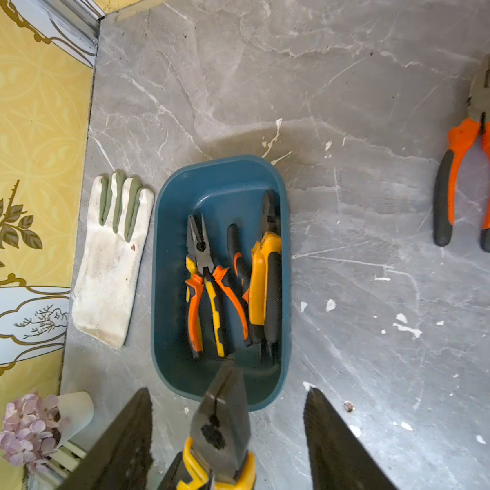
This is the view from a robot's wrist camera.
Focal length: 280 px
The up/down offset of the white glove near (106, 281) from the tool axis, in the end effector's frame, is 160 millimetres down.
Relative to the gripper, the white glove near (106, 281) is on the left.
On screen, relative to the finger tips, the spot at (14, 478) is lower.
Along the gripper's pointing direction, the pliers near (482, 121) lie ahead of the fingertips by 211 millimetres.
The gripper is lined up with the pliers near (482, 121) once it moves 234 millimetres to the right and 71 millimetres up.
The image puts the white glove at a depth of 449 millimetres.
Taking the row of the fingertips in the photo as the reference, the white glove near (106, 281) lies above it.
